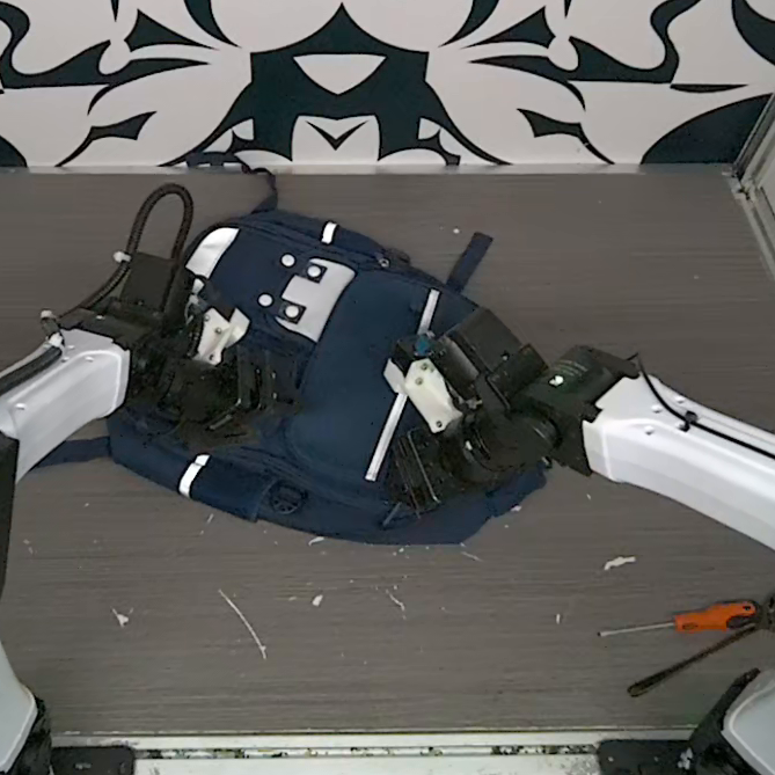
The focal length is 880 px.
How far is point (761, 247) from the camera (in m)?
1.205
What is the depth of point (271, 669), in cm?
82.9
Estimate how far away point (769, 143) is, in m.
1.223
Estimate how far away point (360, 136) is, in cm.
124.8
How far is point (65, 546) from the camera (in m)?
0.905
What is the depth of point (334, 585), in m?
0.877
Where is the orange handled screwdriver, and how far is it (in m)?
(694, 621), 0.835 m
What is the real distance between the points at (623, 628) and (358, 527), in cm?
27.0
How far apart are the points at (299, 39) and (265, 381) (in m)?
0.507
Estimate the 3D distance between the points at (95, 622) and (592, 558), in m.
0.502
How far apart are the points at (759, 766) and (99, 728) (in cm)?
54.0
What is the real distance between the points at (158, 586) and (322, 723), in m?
0.209
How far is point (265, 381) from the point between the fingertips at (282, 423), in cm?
9.2
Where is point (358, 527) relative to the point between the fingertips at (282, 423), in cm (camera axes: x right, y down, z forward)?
7.6, 9.8, -2.7
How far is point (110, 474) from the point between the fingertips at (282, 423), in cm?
19.4
